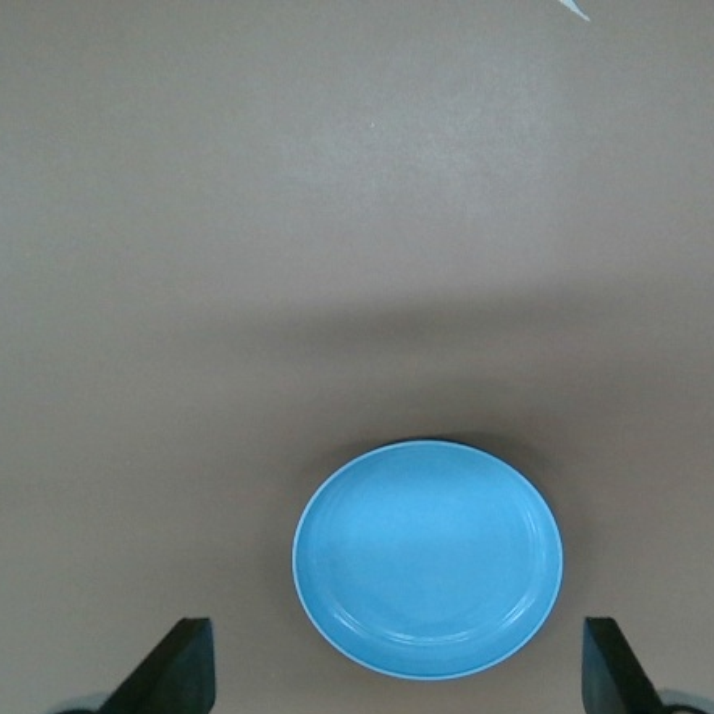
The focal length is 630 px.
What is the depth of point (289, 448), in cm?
46.0
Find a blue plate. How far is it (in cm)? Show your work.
Pixel: (428, 556)
Edges: (293, 560), (561, 560)
Size in the image = 561 − 293 = 268 px
Physical size ≈ 19.7 cm
Depth = focal length × physical size / size in the image = 630 × 19.7 / 268 = 46.3 cm
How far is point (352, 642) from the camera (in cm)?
48.1
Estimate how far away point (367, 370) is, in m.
0.445
